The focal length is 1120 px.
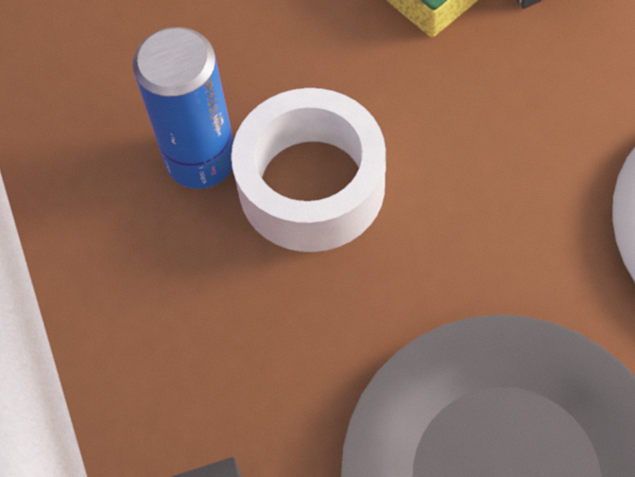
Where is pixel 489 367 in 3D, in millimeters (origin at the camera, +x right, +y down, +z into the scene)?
(116, 87, 753)

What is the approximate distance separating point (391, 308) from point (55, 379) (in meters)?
0.567

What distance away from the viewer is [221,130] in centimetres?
77.8

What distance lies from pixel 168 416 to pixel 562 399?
0.265 m

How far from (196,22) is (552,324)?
14.68 inches

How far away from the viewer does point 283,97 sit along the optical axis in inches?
31.74

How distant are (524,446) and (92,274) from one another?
32.5 cm

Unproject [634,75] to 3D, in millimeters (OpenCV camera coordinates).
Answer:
(245, -126, 858)

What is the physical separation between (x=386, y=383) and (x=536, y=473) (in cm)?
11.4

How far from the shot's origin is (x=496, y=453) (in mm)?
733

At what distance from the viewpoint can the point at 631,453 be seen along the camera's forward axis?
72.1 cm

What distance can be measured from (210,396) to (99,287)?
0.116 metres

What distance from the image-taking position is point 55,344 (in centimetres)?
78.4

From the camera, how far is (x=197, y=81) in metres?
0.715

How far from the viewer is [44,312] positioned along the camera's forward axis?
795 mm

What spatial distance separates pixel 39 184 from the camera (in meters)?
0.839

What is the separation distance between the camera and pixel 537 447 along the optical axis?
733 mm

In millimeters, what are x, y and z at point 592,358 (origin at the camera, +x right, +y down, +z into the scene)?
(183, 80, 744)
